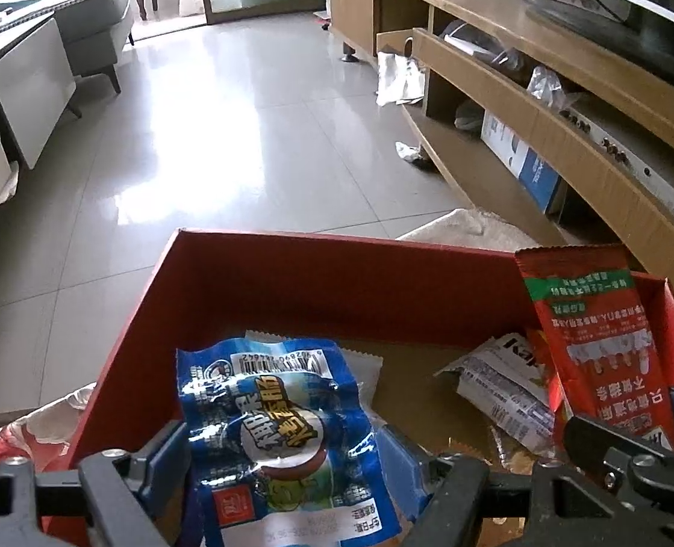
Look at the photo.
camera depth of the white printed wrapper @ <503, 392> ... 7in.
the point at <462, 44> distance from viewpoint ... 24in.
depth reading for the blue packet @ <286, 440> ... 5in.
the red box @ <340, 284> z-depth ... 9in.
the point at <443, 112> z distance from camera ... 31in.
camera proximity the point at <149, 114> vs the point at <252, 159> ... The point at <252, 159>.
